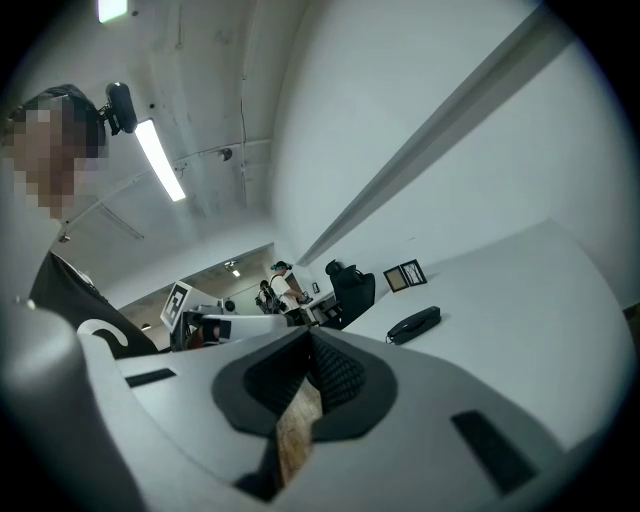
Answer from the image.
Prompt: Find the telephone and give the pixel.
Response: x=414, y=323

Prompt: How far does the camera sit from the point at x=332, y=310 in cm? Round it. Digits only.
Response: 162

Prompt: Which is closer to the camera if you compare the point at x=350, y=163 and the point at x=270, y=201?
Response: point at x=350, y=163

